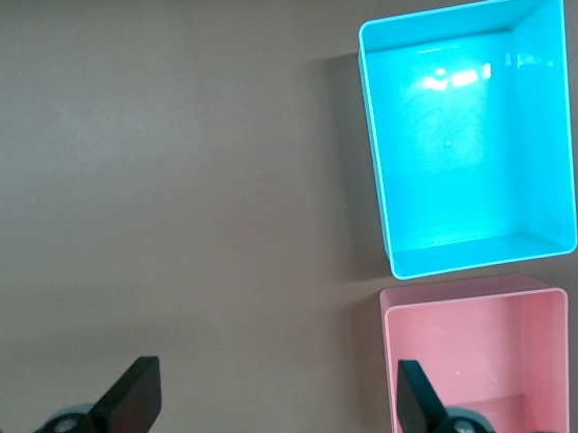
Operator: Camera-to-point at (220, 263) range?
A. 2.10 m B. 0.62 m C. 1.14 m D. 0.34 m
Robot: B. 0.62 m
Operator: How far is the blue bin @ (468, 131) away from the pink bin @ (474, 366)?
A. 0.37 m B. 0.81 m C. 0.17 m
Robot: A. 0.37 m
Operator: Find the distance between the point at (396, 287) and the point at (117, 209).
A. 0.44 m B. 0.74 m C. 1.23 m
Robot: A. 0.44 m
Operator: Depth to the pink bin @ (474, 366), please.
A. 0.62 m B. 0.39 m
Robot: A. 0.62 m
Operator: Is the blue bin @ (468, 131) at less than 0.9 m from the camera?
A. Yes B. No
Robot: A. Yes
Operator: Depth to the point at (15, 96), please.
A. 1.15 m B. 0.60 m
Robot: B. 0.60 m
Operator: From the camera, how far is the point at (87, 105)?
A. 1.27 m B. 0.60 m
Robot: B. 0.60 m
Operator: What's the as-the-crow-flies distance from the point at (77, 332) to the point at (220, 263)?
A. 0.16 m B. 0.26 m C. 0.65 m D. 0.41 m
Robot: B. 0.26 m
